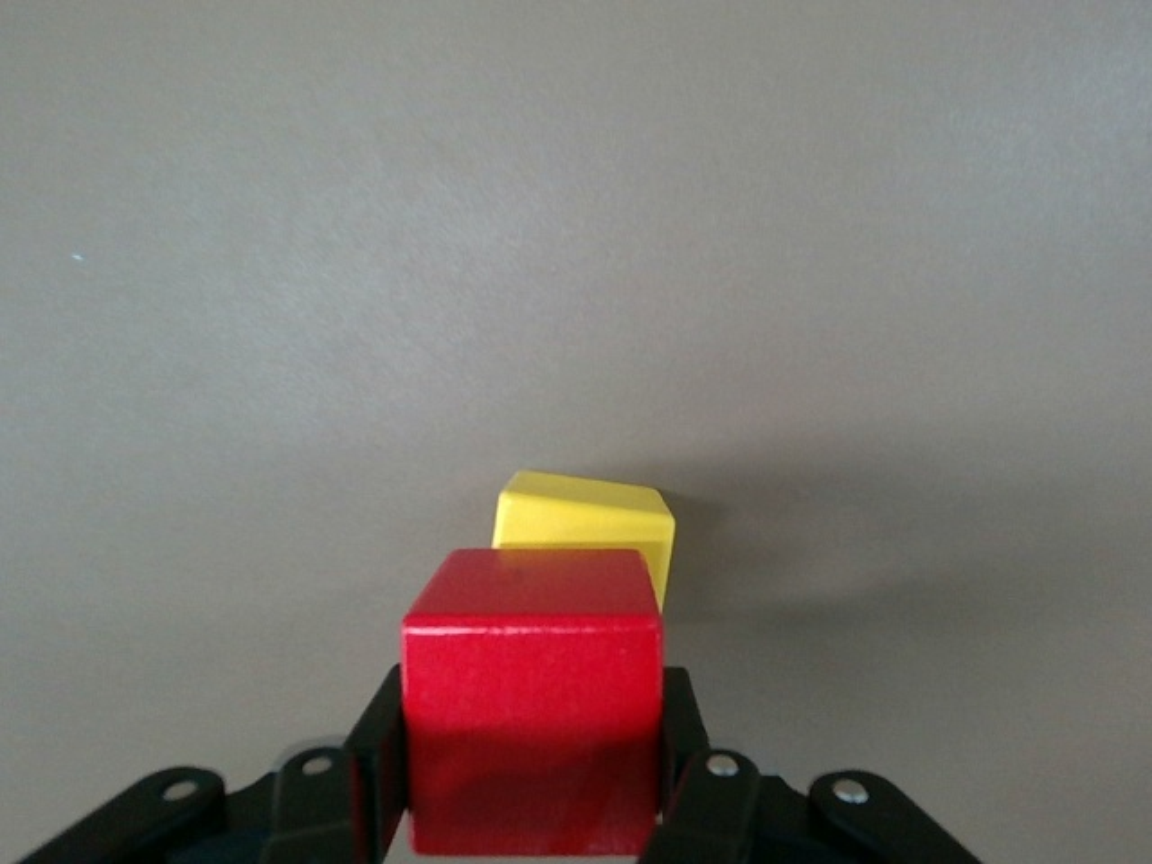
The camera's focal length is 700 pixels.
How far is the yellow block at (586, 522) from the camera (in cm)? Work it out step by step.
True size ≈ 5.0 cm
Edges: (503, 492), (670, 553)
Size in pixels = √((670 - 503)² + (553 - 492)²) = 178 px
Depth = focal length × true size / size in pixels = 700 × 5.0 / 178 = 19.7 cm
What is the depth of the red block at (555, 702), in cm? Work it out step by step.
True size ≈ 4.9 cm
Edges: (404, 702), (661, 702)
Size in pixels = 661 - 404 = 257 px
Depth = focal length × true size / size in pixels = 700 × 4.9 / 257 = 13.3 cm
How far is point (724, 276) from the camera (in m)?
0.229
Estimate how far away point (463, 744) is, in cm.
13.3
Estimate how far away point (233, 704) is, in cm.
24.7
